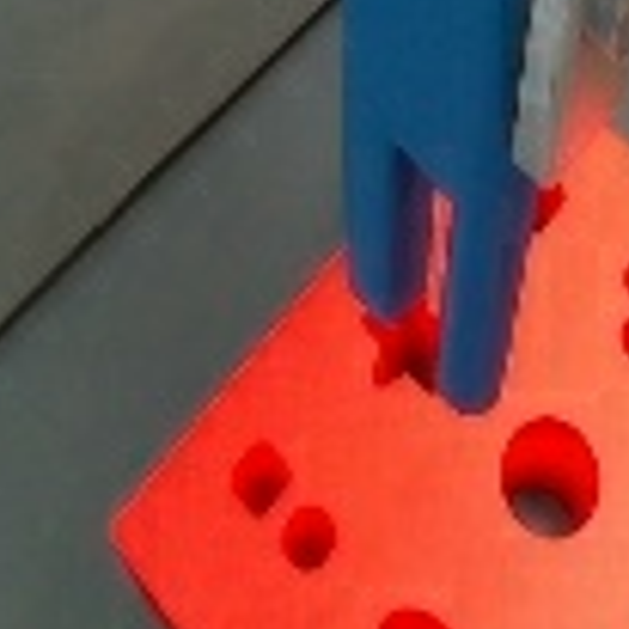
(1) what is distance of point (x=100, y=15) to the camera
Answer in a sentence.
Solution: The distance from the camera to point (x=100, y=15) is 44.8 centimeters.
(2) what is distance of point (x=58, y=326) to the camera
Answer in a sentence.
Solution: The distance from the camera to point (x=58, y=326) is 45.0 centimeters.
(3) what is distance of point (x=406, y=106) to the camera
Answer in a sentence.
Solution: The distance from the camera to point (x=406, y=106) is 16.1 centimeters.
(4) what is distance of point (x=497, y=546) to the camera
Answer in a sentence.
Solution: The distance from the camera to point (x=497, y=546) is 33.9 centimeters.
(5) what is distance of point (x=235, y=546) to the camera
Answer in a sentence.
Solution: The distance from the camera to point (x=235, y=546) is 34.9 centimeters.
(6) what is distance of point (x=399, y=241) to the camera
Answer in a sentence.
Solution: The distance from the camera to point (x=399, y=241) is 19.4 centimeters.
